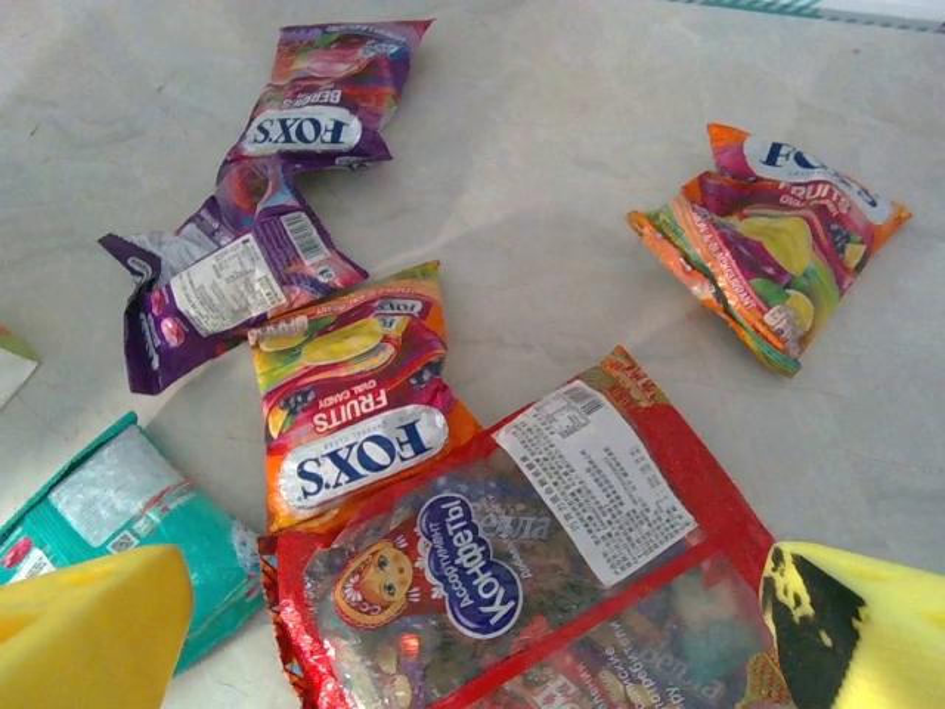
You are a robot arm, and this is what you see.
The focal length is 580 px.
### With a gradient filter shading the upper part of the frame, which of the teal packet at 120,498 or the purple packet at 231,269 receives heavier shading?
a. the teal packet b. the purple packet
b.

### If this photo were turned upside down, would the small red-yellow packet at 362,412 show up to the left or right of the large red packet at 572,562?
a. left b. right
b.

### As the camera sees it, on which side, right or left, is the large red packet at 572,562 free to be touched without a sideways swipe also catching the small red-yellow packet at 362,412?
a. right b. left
a.

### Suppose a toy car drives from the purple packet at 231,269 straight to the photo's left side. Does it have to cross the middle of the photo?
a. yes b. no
b.

